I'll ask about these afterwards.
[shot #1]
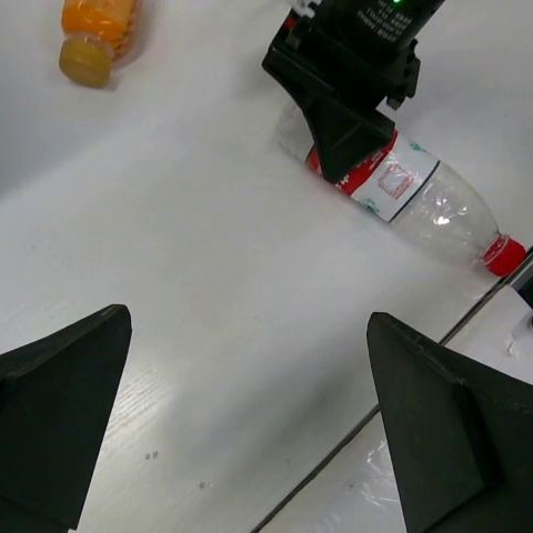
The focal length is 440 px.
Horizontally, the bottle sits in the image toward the left.
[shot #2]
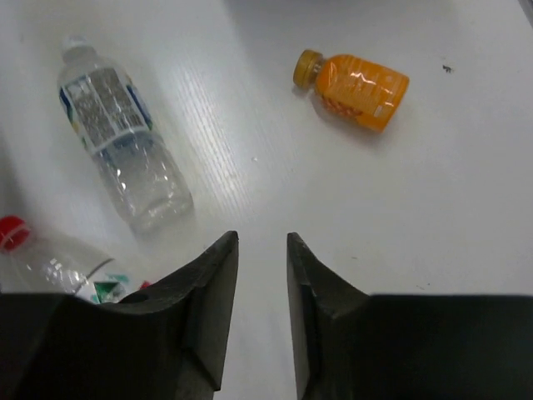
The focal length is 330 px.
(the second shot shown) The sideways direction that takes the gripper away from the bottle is right.
